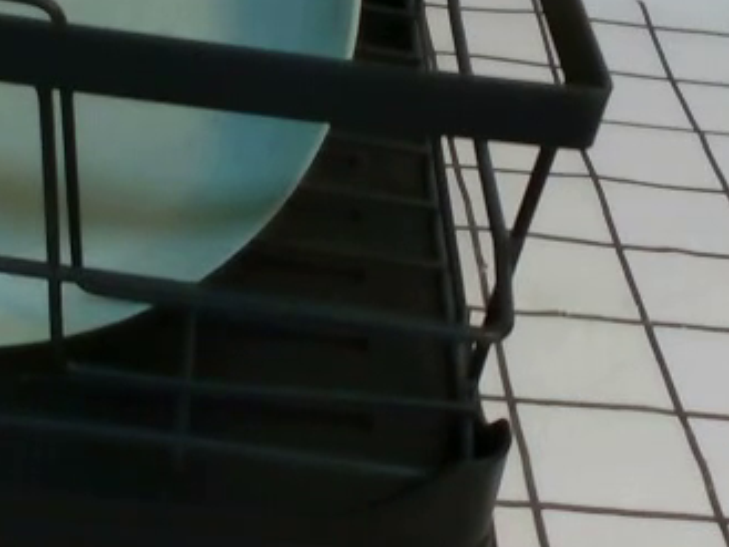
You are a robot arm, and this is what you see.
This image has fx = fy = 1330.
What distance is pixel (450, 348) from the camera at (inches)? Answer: 12.2 inches
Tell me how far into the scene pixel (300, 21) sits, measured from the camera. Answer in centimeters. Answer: 24.8 centimeters
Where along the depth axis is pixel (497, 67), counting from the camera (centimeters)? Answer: 44.6 centimeters
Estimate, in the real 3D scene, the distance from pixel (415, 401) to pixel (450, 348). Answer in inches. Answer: 0.8 inches
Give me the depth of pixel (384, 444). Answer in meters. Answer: 0.287 meters
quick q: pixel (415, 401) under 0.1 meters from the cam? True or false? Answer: False
